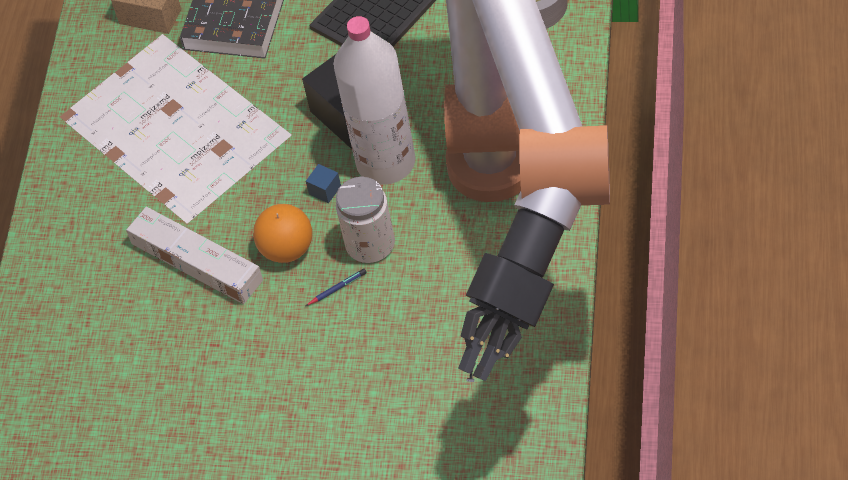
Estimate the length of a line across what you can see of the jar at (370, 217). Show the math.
Physical size ≈ 6.9 cm
Opposite edges: (340, 224), (389, 214)
Size in pixels = sqrt((389 - 340)^2 + (224 - 214)^2) = 50 px
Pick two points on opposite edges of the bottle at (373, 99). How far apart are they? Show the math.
Physical size ≈ 8.5 cm
Opposite edges: (343, 106), (403, 94)
Size in pixels = sqrt((403 - 343)^2 + (106 - 94)^2) = 61 px
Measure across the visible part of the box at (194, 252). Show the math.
Physical size ≈ 5.7 cm
Opposite edges: (184, 272), (203, 237)
Size in pixels = sqrt((203 - 184)^2 + (272 - 237)^2) = 40 px
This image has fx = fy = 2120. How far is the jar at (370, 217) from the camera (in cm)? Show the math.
Distance = focal length * physical size / size in pixels = 2120 * 6.9 / 50 = 292.6 cm
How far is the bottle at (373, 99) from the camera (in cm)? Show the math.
Distance = focal length * physical size / size in pixels = 2120 * 8.5 / 61 = 295.4 cm
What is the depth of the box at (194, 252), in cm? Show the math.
Distance = focal length * physical size / size in pixels = 2120 * 5.7 / 40 = 302.1 cm
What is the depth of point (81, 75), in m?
3.25
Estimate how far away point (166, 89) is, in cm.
321.8
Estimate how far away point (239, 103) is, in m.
3.19
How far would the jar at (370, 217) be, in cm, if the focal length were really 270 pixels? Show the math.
Distance = focal length * physical size / size in pixels = 270 * 6.9 / 50 = 37.3 cm
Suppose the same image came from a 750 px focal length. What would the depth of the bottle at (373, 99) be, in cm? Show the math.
Distance = focal length * physical size / size in pixels = 750 * 8.5 / 61 = 104.5 cm
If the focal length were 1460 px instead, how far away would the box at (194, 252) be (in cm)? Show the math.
Distance = focal length * physical size / size in pixels = 1460 * 5.7 / 40 = 208.1 cm
